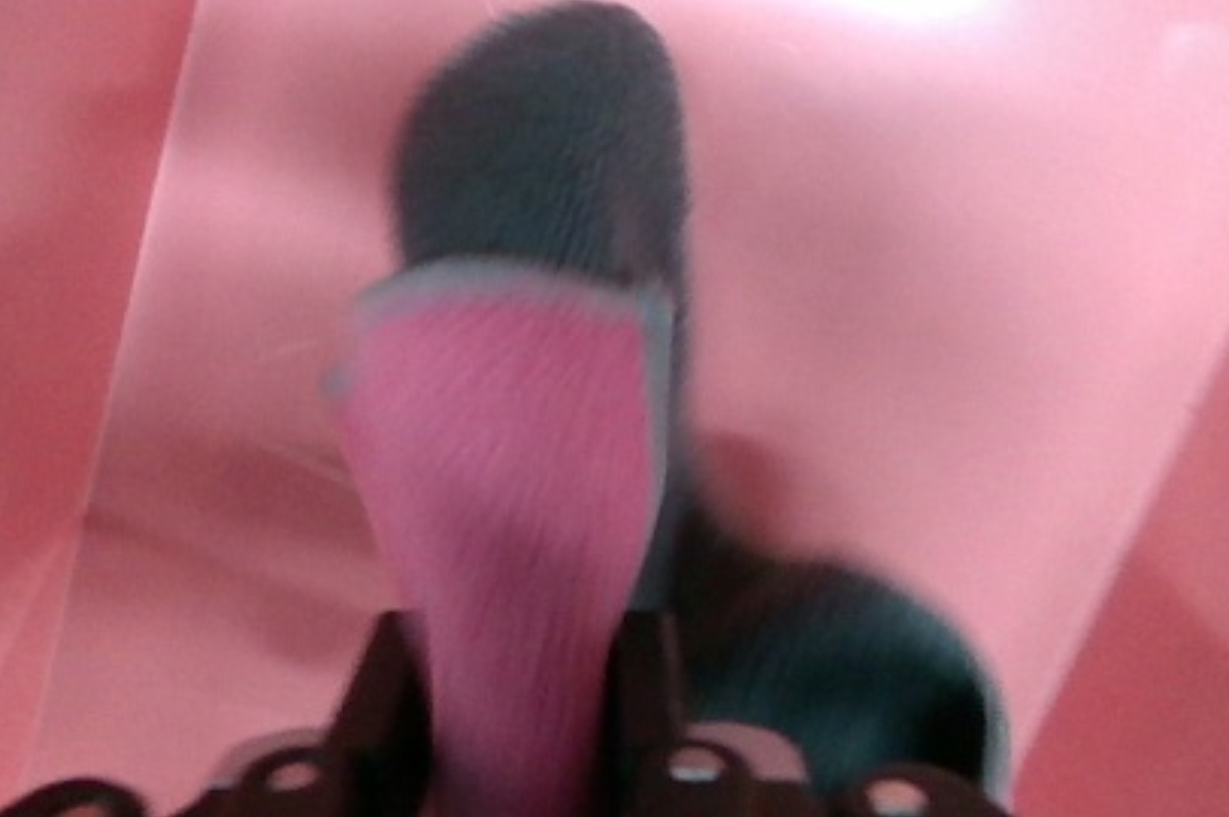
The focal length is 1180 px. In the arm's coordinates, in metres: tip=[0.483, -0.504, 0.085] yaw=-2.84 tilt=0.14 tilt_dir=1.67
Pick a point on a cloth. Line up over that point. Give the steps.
Cloth: at (513, 528)
Going straight down, the gripper lands at: (526, 670)
Offset right in the image ≈ 0.002 m
Offset up in the image ≈ 0.032 m
Image right, in the arm's axes = (cos(yaw), sin(yaw)) = (cos(-2.84), sin(-2.84)) = (-0.955, -0.297)
Image up, in the arm's axes = (-sin(yaw), cos(yaw)) = (0.297, -0.955)
Move = offset right × image right + offset up × image up = 0.002 × (-0.955, -0.297) + 0.032 × (0.297, -0.955) = (0.008, -0.031) m
New position = tip + move = (0.483, -0.504) + (0.008, -0.031) = (0.491, -0.535) m
Length of the move = √(0.008² + (-0.031)²) = 0.032 m
Already lined up (within 0.02 m)? 0.032 ≥ 0.02, so no
